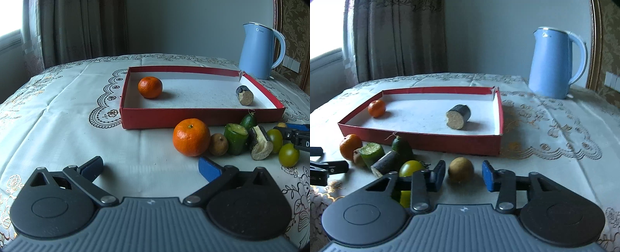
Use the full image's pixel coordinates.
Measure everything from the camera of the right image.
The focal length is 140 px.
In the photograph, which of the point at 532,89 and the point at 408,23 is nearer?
the point at 532,89

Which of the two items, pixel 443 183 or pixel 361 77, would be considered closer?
pixel 443 183

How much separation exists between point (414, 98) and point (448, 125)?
0.554 ft

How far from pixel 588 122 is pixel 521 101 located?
7.62 inches

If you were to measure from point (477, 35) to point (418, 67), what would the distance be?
0.56 m

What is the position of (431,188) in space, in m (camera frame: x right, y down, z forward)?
(-0.022, 0.040, 0.091)

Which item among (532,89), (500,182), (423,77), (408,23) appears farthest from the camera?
(408,23)

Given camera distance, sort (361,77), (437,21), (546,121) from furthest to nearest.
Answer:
1. (437,21)
2. (361,77)
3. (546,121)

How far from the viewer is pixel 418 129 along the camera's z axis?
24.9 cm

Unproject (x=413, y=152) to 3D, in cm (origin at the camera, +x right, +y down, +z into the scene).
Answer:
(-7.2, 3.4, 20.1)

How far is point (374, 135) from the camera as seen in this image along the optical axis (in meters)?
0.20

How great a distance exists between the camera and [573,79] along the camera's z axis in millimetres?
339

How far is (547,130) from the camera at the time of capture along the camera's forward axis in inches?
9.48

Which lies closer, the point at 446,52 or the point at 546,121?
the point at 546,121

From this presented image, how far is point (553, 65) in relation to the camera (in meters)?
0.35

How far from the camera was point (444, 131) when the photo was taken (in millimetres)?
244

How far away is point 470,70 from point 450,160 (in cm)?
116.7

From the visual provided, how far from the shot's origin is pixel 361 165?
0.538ft

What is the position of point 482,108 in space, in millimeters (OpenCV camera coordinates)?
(41, -44, 307)

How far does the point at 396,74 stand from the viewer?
90.1 centimetres

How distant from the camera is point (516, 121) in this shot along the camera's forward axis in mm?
269

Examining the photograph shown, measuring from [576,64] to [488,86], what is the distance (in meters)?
0.93

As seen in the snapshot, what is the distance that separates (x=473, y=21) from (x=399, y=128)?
116.9cm
